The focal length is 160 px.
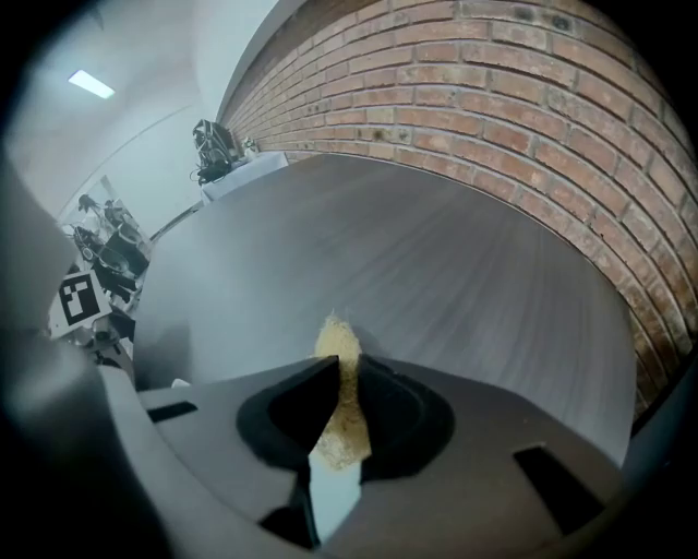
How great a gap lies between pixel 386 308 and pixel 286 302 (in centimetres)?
11.5

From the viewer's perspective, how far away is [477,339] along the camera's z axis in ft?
0.440

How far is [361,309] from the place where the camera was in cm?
17.1

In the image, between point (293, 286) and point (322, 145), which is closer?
point (293, 286)

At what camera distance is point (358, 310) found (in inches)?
6.75

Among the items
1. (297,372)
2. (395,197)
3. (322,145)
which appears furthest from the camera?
(322,145)

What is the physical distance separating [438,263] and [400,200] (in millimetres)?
172

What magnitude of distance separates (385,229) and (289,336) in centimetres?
20.3

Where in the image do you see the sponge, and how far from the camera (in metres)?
[344, 357], 0.112 metres

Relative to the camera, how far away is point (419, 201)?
0.297 meters

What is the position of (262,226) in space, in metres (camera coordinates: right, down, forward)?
(-0.172, -0.099, 0.302)

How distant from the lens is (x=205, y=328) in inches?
6.81

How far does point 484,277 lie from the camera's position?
175 mm

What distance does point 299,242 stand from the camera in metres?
0.252

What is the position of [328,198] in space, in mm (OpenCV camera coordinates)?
(-41, -170, 338)

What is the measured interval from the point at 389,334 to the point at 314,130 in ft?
2.926

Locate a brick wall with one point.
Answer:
[492,98]

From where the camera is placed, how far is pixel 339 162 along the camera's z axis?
52.2 cm

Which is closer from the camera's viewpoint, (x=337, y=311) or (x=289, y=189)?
(x=337, y=311)
